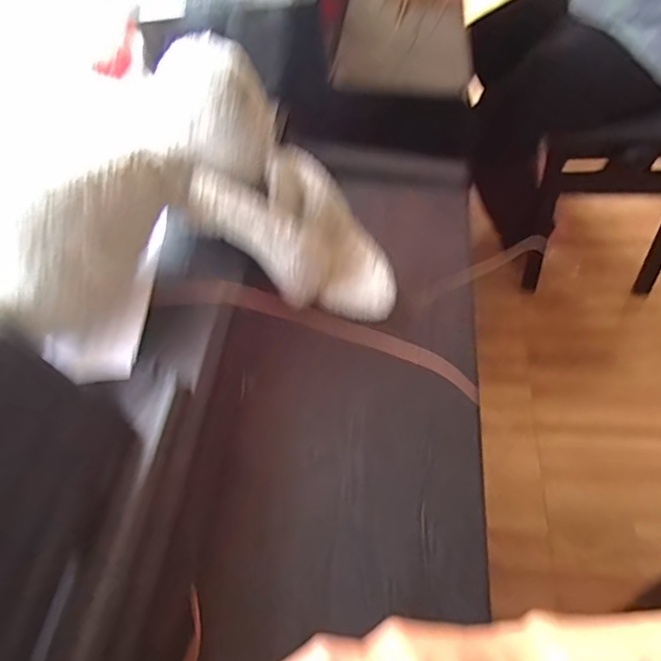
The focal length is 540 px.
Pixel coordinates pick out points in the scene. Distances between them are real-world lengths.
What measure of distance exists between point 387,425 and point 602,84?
3.188ft

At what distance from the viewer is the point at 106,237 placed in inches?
15.23

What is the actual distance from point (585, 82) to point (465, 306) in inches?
32.29

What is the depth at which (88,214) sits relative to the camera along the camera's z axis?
0.38 meters

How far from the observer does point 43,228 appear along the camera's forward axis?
1.200 feet

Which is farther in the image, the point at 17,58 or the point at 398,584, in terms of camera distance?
the point at 17,58

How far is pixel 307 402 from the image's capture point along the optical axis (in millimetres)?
427

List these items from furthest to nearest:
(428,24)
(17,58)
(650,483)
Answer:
(17,58)
(650,483)
(428,24)

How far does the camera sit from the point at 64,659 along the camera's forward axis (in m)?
0.29

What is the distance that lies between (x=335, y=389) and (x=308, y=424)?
0.127ft

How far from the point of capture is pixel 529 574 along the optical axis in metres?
0.98

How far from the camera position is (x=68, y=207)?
37.0 centimetres

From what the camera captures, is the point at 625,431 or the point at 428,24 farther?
the point at 625,431

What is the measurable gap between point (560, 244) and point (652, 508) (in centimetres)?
70.5

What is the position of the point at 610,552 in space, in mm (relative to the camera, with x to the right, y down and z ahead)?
(540, 428, 1019)

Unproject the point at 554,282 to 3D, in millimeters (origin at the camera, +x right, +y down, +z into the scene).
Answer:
(584, -125, 1404)

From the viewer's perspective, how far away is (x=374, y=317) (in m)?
0.49

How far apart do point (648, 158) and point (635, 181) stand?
8.1cm

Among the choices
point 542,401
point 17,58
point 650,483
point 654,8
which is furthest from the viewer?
point 17,58

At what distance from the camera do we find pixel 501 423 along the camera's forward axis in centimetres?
120.6

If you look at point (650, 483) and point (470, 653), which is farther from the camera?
point (650, 483)

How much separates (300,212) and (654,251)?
3.594 feet

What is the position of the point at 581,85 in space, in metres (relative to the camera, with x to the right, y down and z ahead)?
(0.496, -0.483, 1.078)
